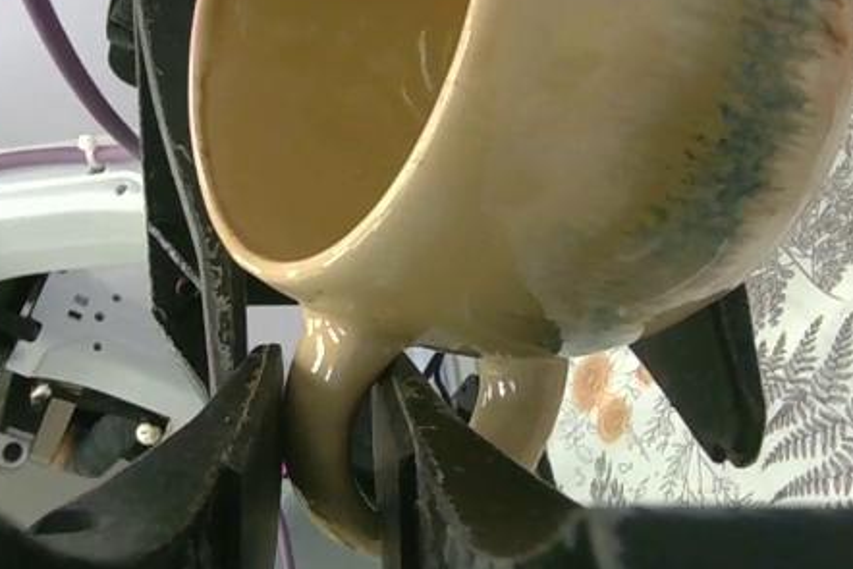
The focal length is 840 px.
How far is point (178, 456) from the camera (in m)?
0.09
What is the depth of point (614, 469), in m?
0.49
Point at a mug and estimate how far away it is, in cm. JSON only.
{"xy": [527, 29], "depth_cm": 9.2}
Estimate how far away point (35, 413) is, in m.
0.99
